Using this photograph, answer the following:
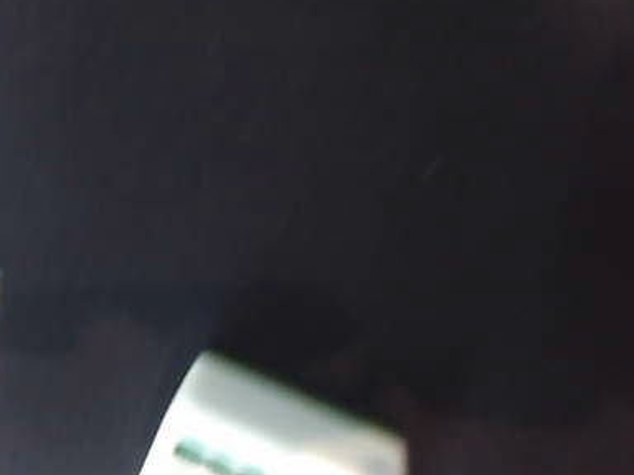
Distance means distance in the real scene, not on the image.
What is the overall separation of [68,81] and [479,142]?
2.89 inches

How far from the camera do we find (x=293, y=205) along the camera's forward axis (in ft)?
0.444

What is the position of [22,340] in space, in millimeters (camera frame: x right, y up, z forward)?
(-61, -21, 152)

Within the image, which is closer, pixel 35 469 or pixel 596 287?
pixel 596 287

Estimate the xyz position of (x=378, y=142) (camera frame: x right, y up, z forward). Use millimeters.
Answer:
(11, 16, 129)

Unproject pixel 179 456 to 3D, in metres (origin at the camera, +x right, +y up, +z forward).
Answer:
(-0.024, -0.038, 0.129)

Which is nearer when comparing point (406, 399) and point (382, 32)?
point (382, 32)

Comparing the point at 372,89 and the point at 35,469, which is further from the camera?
the point at 35,469

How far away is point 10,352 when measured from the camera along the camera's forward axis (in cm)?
15.4

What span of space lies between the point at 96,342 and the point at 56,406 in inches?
0.75

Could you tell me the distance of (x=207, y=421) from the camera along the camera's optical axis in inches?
4.99

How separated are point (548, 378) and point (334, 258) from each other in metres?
0.044

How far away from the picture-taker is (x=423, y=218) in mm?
133

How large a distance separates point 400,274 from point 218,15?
0.056 m

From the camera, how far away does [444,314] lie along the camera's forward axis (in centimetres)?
13.8

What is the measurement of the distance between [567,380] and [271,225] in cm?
6.0

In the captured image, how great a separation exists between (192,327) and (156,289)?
0.010 meters

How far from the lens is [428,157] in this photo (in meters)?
0.129

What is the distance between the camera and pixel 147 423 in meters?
0.155

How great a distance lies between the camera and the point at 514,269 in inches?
5.27

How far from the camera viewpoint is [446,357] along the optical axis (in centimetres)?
14.1
